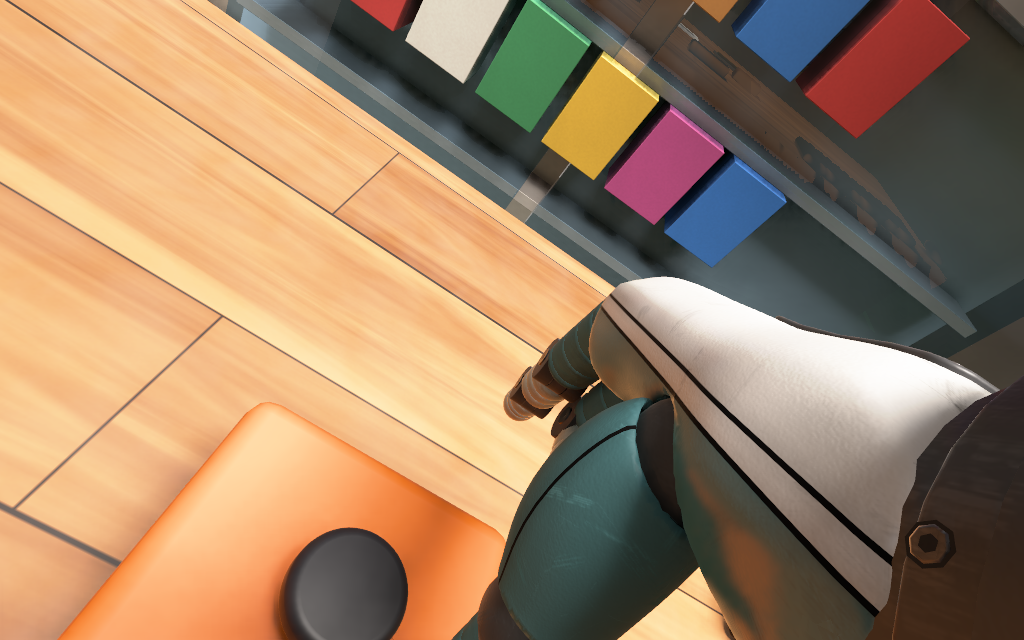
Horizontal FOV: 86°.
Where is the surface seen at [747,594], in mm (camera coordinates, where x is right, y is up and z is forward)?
(27, -32, 64)

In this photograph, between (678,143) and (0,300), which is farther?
(678,143)

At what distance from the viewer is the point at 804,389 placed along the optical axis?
0.067m

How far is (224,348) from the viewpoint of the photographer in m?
0.328

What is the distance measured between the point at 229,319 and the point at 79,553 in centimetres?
14.6

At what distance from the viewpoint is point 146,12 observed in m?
0.477

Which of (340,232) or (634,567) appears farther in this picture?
(340,232)

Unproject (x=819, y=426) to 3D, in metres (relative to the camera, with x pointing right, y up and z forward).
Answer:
(0.035, -0.012, 0.062)

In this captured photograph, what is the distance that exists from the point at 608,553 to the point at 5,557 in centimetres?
26.6

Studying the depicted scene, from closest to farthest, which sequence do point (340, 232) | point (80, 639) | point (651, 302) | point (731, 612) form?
point (731, 612)
point (651, 302)
point (80, 639)
point (340, 232)

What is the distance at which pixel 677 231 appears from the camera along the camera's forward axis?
1.296 metres

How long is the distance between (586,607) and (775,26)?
119.1 centimetres

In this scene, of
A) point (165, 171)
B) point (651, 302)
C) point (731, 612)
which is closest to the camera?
point (731, 612)

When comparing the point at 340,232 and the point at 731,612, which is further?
the point at 340,232

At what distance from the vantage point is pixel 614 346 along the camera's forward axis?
117mm

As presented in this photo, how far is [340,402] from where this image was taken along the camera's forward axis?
1.141 ft

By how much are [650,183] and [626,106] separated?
0.180m

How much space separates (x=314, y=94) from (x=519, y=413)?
0.461m

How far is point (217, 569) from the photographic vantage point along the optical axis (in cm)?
18.2

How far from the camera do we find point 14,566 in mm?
223

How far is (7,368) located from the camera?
263 mm

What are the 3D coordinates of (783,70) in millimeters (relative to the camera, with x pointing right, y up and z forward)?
(518, 476, 1050)

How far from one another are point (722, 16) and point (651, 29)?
8.63 inches
